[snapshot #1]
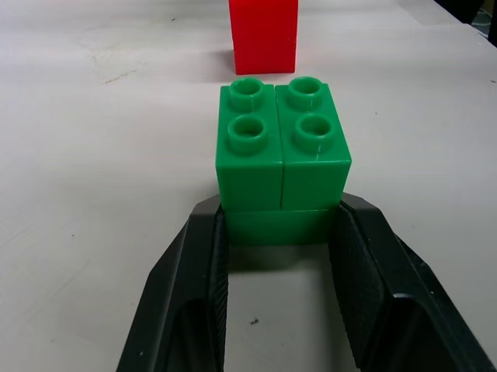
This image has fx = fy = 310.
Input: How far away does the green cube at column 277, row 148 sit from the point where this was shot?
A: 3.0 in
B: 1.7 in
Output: A: 3.0 in
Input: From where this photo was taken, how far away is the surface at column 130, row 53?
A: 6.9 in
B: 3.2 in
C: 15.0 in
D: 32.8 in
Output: A: 6.9 in
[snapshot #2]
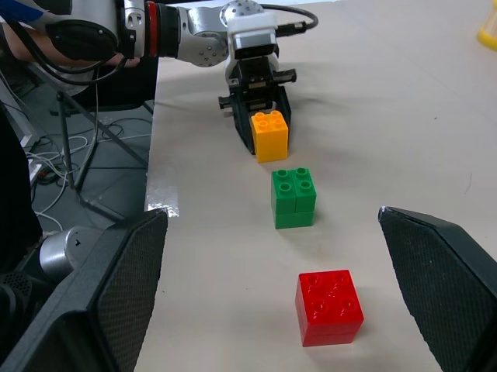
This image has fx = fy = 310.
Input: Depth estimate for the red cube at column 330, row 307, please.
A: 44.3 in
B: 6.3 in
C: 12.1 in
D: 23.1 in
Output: B: 6.3 in
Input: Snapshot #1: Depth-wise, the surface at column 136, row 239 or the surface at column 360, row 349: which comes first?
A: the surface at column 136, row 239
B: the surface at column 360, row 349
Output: B: the surface at column 360, row 349
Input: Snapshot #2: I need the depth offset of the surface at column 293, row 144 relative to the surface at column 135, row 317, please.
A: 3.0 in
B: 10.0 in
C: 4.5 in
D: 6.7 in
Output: B: 10.0 in
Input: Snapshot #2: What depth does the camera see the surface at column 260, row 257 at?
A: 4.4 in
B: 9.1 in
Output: B: 9.1 in
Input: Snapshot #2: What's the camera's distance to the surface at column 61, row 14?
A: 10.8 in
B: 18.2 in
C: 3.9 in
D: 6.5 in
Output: A: 10.8 in
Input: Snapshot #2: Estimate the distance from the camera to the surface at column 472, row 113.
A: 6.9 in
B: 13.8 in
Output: B: 13.8 in
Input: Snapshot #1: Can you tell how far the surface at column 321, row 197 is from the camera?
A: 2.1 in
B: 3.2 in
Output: B: 3.2 in
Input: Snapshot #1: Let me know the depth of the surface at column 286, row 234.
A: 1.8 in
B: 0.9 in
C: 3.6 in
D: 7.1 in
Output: C: 3.6 in
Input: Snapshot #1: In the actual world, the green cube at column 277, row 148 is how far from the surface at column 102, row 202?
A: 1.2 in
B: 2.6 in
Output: B: 2.6 in
